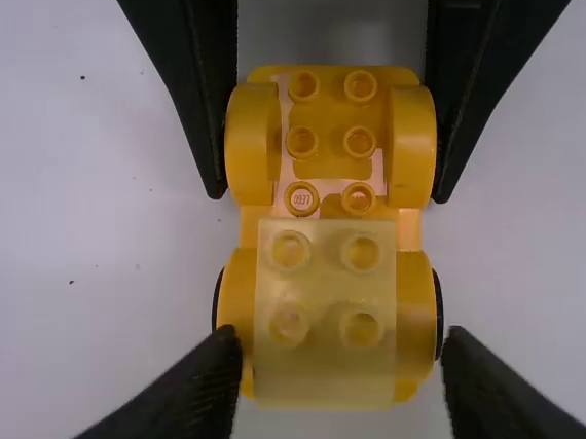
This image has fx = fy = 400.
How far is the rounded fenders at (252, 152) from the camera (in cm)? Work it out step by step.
Real size ≈ 3.2 cm
Edges: (252, 84), (252, 205)
Size in pixels = 205 − 84 = 121 px
Distance from the camera = focal length × real size / size in pixels = 400 × 3.2 / 121 = 10.6 cm
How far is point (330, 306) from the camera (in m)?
0.091
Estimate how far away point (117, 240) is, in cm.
13.5
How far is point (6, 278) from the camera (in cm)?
13.5
